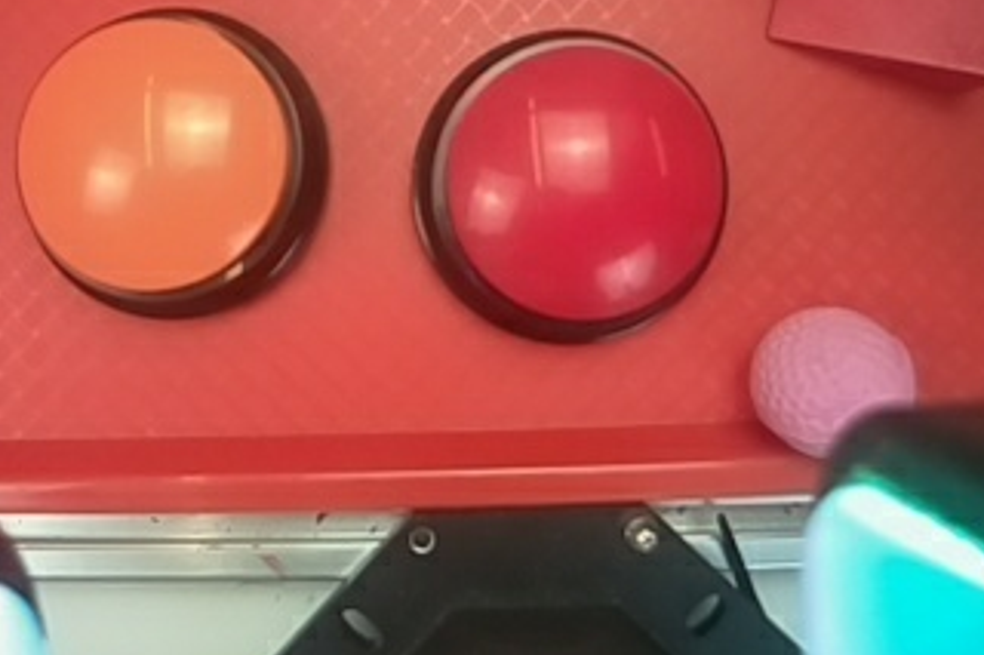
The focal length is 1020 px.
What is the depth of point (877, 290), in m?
0.302
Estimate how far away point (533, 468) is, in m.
0.284
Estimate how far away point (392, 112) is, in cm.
30.8
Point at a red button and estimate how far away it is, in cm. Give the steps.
Location: (573, 182)
Edge pixels: (433, 248), (711, 124)
Span in pixels = sqrt((711 - 433)**2 + (248 - 124)**2) = 304 px
Physical span ~ 8.3 cm
Distance = focal length * physical span / span in pixels = 1020 * 8.3 / 304 = 27.8 cm
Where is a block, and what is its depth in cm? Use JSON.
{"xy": [896, 13], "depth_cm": 30.2}
